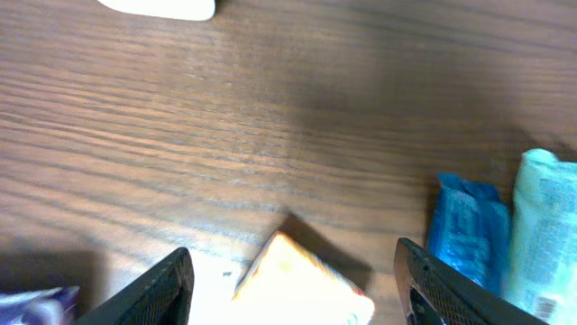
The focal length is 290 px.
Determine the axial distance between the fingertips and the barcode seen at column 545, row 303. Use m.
0.054 meters

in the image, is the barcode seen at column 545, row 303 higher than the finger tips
no

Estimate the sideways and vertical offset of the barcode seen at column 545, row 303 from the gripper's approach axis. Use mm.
158 millimeters right, 81 millimeters down

